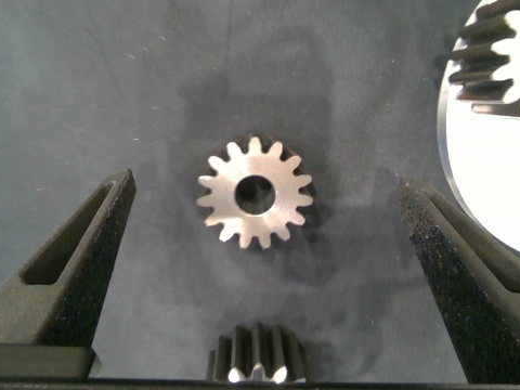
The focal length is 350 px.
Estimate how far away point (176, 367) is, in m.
0.181
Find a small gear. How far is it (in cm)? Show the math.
Pixel: (254, 198)
Endpoints: (253, 237), (258, 137)
Span in the image = sqrt((258 - 253)^2 + (237 - 137)^2) = 100 px
Real span ≈ 3.9 cm
Distance = focal length * real span / span in the image = 350 * 3.9 / 100 = 13.7 cm
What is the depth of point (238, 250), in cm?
16.3
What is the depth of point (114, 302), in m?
0.172
